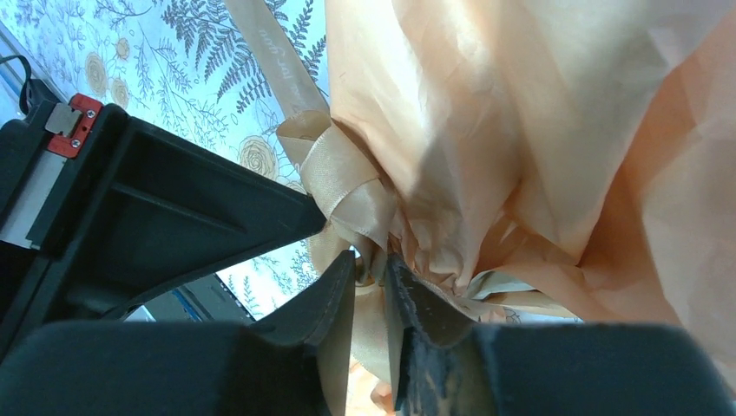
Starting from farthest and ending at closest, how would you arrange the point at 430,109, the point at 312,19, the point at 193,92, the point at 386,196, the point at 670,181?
1. the point at 193,92
2. the point at 312,19
3. the point at 386,196
4. the point at 430,109
5. the point at 670,181

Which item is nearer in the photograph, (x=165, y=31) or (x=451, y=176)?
(x=451, y=176)

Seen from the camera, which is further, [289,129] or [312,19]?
[312,19]

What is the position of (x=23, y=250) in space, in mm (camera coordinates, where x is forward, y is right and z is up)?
(120, -112, -12)

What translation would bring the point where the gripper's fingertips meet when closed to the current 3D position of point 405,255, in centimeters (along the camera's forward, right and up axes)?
(1.3, 1.6, 0.0)

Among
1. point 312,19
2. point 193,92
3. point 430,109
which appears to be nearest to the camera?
point 430,109

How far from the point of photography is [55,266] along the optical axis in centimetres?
12.0

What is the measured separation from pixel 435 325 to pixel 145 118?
334mm

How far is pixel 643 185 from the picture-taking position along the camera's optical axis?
0.333 feet

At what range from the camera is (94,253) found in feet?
0.421

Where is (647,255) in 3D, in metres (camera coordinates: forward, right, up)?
(0.109, 0.081, -0.013)

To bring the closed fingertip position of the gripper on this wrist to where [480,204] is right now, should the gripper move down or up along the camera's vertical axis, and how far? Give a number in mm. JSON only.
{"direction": "up", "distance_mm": 21}

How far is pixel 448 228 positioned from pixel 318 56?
0.133 metres

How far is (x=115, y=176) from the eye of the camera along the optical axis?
12.5 cm

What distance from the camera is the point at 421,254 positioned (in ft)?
0.527

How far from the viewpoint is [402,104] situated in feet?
0.406

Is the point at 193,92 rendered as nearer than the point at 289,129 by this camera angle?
No

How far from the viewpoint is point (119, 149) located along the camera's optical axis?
0.125 meters

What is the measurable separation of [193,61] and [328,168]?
189 mm

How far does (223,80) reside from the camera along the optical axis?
25.9cm

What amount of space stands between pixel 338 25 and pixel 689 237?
0.117m

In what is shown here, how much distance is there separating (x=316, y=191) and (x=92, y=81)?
331mm

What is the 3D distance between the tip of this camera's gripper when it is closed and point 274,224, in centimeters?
4.2

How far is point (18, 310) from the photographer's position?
117 millimetres

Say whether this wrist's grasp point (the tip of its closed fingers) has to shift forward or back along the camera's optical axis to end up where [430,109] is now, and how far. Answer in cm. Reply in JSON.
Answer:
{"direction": "back", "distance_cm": 3.1}

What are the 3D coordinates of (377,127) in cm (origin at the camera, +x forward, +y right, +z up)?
(13.8, 0.2, 3.1)
